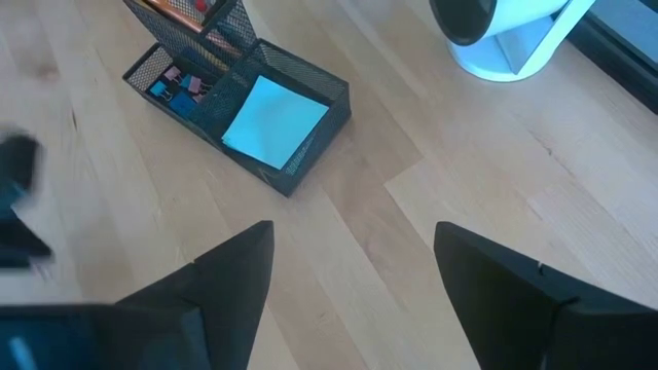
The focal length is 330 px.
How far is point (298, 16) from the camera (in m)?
0.381
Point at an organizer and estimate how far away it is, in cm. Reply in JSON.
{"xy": [186, 50], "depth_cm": 31.5}
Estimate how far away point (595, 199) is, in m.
0.279
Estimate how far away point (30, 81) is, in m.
0.391
